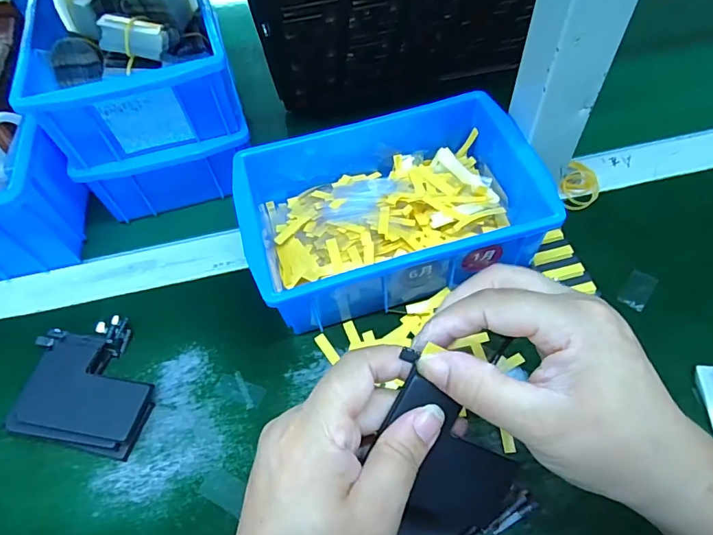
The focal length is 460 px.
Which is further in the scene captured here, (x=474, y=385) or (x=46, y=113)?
(x=46, y=113)

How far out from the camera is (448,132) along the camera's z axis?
0.378 m

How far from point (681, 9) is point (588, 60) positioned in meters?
1.791

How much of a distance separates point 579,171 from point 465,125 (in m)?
0.107

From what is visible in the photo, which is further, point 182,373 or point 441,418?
point 182,373

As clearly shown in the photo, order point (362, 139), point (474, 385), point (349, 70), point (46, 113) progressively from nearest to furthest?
point (474, 385) < point (46, 113) < point (362, 139) < point (349, 70)

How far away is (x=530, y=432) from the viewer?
169 mm

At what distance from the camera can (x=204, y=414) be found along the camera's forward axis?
0.298 meters

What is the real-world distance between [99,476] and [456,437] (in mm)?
218

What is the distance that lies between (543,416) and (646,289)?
8.36 inches

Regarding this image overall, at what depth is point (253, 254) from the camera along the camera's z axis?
0.957 ft

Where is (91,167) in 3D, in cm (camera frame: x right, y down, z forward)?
(-19.3, -7.2, 35.1)

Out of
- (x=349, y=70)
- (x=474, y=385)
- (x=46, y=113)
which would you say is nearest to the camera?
(x=474, y=385)

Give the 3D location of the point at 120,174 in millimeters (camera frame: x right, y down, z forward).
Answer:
(-178, -70, 362)

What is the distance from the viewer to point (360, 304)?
0.336 meters

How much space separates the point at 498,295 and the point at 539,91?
0.563 ft

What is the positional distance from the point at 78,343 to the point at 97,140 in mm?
141

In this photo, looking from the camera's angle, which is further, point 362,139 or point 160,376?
point 362,139

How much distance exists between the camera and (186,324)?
1.116 ft

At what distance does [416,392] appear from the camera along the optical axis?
19.5cm

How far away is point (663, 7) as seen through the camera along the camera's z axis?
1.624 m

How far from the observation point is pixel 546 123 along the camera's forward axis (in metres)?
0.306

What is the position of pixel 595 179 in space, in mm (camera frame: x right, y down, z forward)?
(199, -73, 381)
